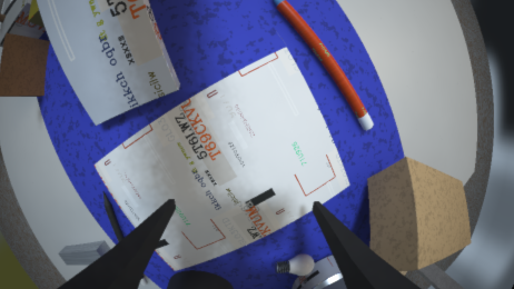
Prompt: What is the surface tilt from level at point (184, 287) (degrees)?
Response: 90

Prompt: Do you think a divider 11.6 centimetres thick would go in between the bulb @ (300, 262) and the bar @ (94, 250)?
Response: Yes

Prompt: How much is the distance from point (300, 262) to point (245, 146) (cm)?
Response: 11.8

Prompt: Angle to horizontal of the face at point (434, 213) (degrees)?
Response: 40

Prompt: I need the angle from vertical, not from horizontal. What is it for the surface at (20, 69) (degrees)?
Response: 12

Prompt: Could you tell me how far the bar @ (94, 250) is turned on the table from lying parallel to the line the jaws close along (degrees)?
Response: 23

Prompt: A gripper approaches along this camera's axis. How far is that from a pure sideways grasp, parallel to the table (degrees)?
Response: 77

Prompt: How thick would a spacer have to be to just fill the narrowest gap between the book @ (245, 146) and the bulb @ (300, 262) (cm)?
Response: 3.7

